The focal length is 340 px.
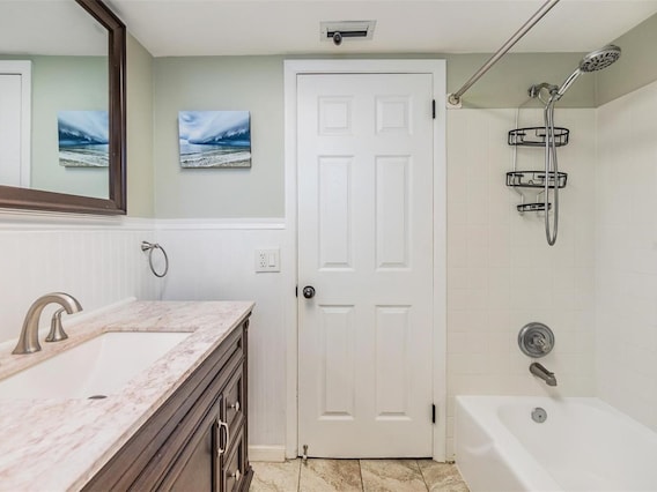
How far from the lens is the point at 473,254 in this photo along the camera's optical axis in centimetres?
189

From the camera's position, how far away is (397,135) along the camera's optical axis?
1868mm

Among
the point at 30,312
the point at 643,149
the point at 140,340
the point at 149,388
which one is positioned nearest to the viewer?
the point at 149,388

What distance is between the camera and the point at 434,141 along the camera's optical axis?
6.12 ft

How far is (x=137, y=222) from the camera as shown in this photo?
67.6 inches

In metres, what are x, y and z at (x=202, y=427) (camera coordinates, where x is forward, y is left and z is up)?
(1.04, 0.39, -0.56)

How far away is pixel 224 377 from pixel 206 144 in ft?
4.04

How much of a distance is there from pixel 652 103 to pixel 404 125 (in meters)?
1.09

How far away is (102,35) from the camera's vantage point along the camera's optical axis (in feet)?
4.70

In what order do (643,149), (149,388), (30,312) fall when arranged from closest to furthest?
(149,388), (30,312), (643,149)

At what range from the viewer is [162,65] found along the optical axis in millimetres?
1872

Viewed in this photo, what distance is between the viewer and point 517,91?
6.13 feet

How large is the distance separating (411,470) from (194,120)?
2.20 metres

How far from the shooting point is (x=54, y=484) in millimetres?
459

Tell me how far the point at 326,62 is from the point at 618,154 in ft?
5.14

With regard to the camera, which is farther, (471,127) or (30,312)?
(471,127)

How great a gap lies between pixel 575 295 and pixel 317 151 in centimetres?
161

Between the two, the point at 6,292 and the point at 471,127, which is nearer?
the point at 6,292

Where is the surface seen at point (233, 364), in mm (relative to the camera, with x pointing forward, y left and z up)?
(1371, 387, -479)

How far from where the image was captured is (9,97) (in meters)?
0.98

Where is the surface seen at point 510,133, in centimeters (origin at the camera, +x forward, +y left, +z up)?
(185, -98, 61)

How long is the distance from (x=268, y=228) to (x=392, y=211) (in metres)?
0.69

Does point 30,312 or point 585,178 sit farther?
point 585,178
